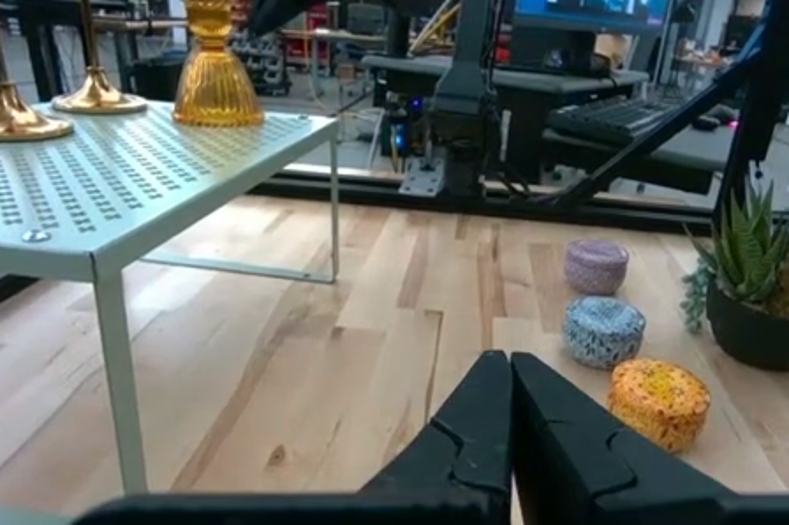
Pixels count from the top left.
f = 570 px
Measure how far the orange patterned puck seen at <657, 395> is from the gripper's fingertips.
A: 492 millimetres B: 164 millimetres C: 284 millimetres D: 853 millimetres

C

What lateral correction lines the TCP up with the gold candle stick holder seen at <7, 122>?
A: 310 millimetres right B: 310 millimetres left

B

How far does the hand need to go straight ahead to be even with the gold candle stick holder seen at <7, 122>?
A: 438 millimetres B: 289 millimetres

B

